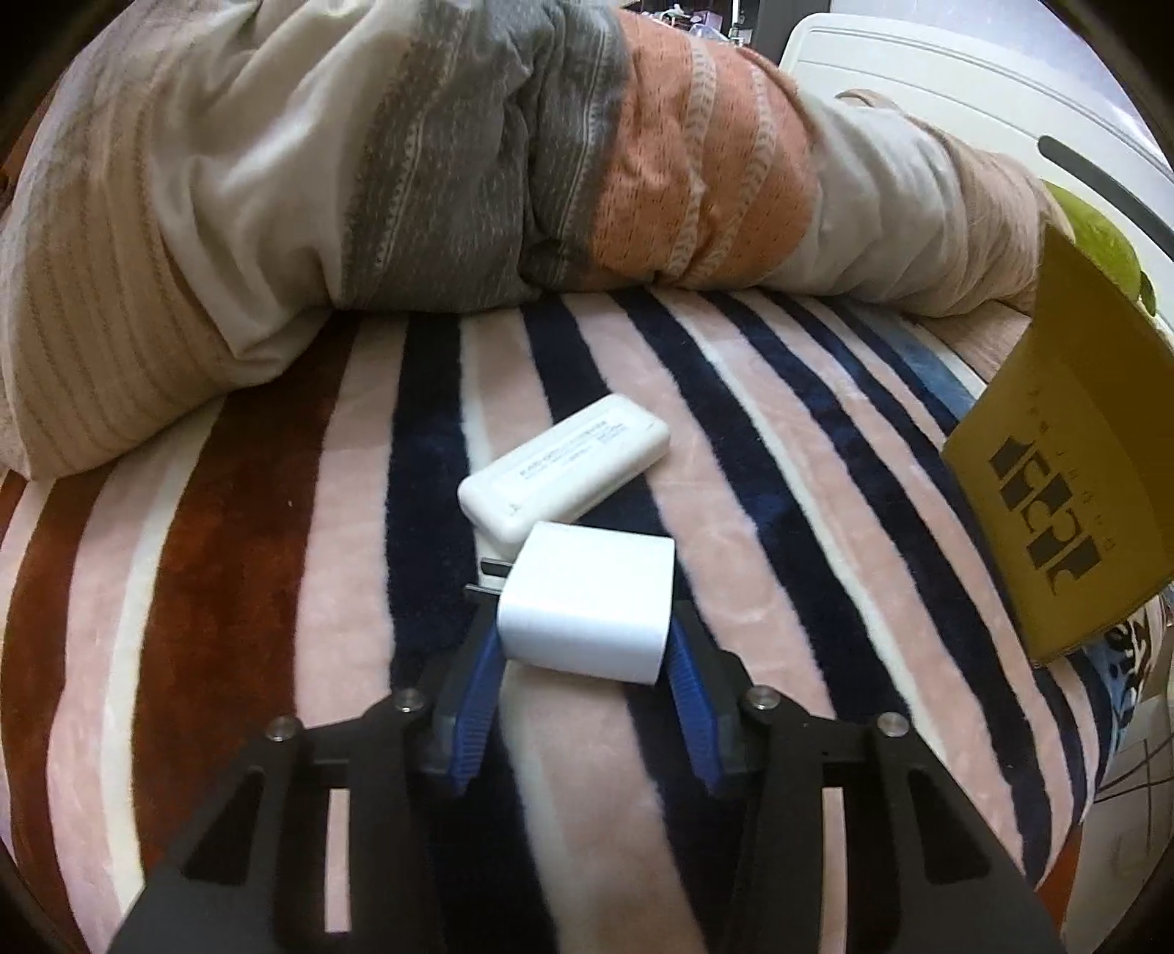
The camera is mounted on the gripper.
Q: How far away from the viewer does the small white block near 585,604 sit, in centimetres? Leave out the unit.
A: 11.1
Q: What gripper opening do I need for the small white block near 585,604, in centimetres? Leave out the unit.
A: 4.3
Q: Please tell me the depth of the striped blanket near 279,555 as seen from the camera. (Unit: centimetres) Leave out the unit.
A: 13.7
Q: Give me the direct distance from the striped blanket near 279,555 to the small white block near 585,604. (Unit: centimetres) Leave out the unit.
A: 11.6
